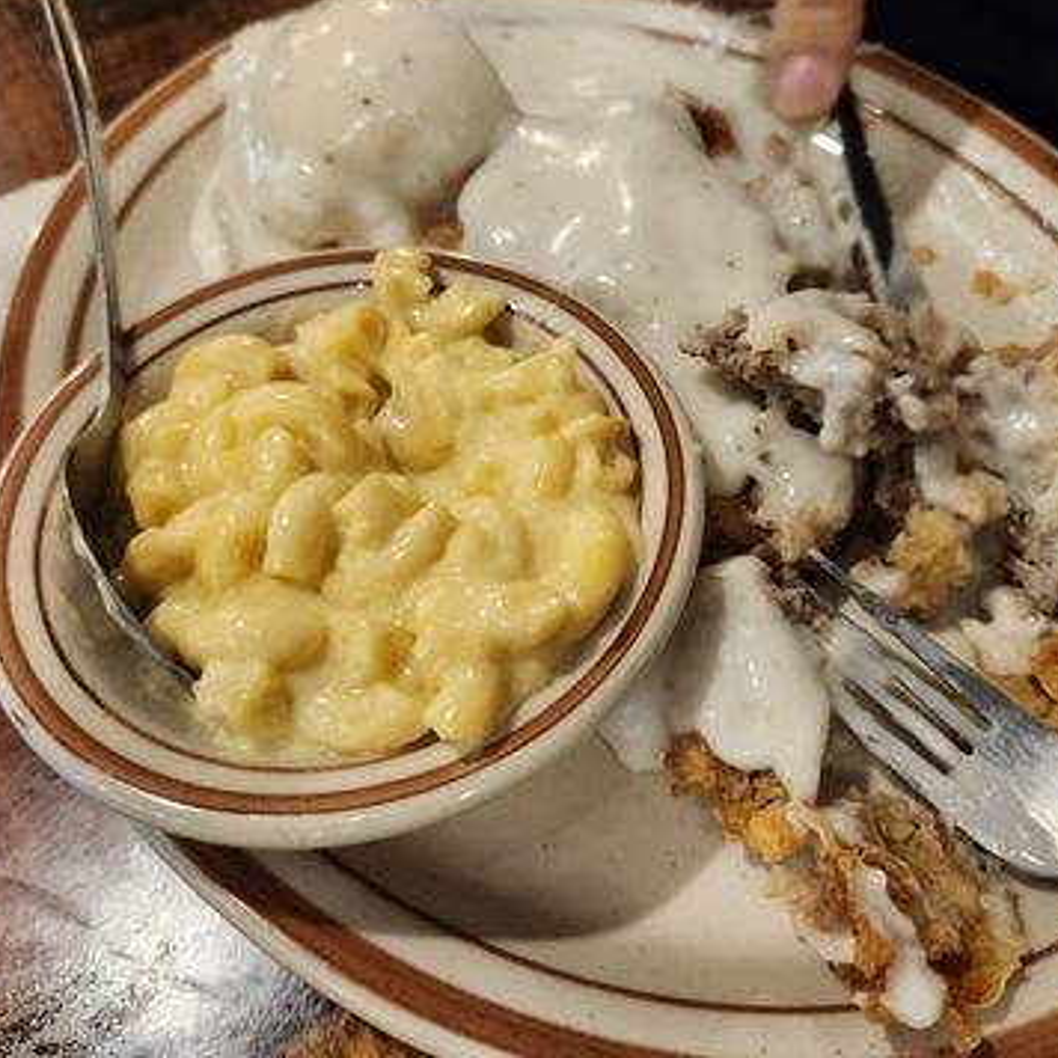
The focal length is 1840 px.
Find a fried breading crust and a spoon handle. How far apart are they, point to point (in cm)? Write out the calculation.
Fried breading crust: pixel (884, 845), depth ≈ 33.5 cm
Spoon handle: pixel (93, 182), depth ≈ 38.3 cm
Gap in the image plane ≈ 20.3 cm
Depth gap = 38.3 - 33.5 = 4.8 cm
Distance = √(gap in the image plane² + depth gap²) = √(20.3² + 4.8²) = 20.9 cm
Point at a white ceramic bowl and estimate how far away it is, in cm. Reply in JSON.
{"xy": [158, 720], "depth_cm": 31.6}
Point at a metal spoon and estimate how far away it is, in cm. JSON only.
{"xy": [111, 355], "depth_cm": 35.8}
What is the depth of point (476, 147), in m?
0.430
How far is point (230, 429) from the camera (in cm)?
34.4
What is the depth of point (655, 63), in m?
0.474
